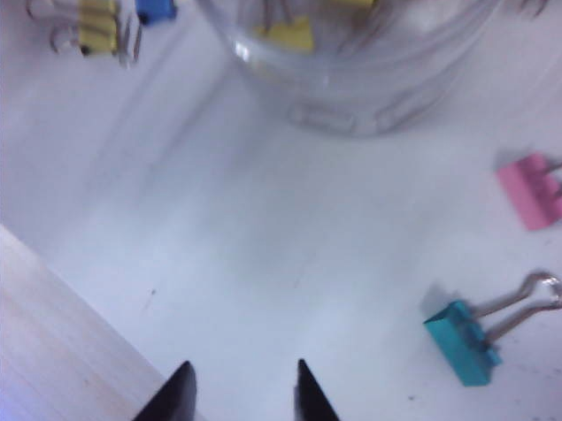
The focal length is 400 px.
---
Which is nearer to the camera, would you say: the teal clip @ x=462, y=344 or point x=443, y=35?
teal clip @ x=462, y=344
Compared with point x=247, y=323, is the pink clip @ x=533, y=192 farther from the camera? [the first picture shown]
no
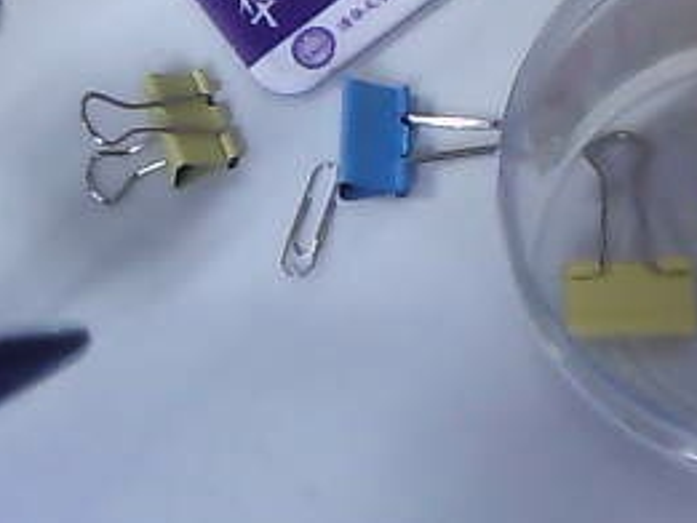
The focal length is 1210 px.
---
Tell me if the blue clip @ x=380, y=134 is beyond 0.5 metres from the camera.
no
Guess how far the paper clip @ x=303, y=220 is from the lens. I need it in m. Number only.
0.275
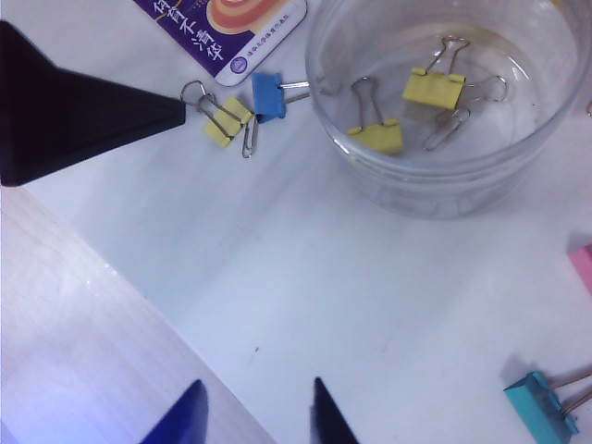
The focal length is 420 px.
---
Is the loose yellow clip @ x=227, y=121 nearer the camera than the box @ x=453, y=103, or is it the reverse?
box
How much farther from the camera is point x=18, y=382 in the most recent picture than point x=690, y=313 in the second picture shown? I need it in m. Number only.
0.070
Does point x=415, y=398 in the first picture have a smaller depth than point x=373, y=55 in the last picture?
yes
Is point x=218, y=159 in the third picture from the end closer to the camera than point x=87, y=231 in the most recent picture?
yes
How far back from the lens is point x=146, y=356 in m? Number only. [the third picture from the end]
0.171
